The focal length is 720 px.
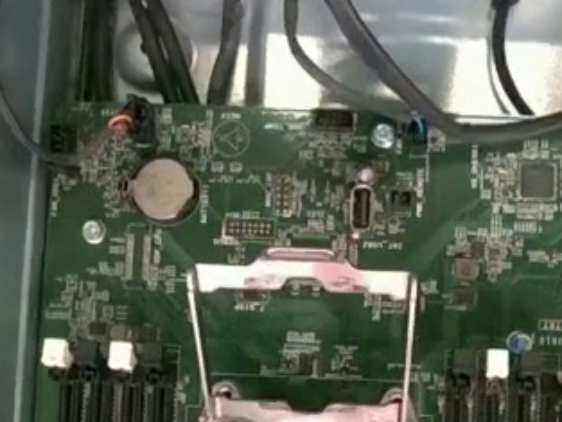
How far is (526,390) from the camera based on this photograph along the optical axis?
0.208m

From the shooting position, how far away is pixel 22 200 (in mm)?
237

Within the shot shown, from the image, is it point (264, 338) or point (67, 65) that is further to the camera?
point (67, 65)

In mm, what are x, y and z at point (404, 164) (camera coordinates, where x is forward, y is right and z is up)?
(236, 41, 15)

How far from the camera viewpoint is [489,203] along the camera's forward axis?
23.1 centimetres

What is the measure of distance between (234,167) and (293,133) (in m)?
0.023

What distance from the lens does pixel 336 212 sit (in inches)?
9.30

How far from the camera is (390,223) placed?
233 mm

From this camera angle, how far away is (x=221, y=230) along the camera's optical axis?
239 millimetres

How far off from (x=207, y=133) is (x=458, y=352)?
0.359 ft

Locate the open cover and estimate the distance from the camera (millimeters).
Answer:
[300, 325], 231 millimeters

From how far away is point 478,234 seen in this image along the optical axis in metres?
0.229

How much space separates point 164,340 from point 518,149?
13.2 cm

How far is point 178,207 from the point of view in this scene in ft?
0.774

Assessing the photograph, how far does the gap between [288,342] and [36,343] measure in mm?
83

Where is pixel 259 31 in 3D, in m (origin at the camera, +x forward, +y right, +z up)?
(0.265, -0.007, 0.064)

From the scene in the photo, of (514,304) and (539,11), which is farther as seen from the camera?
(539,11)
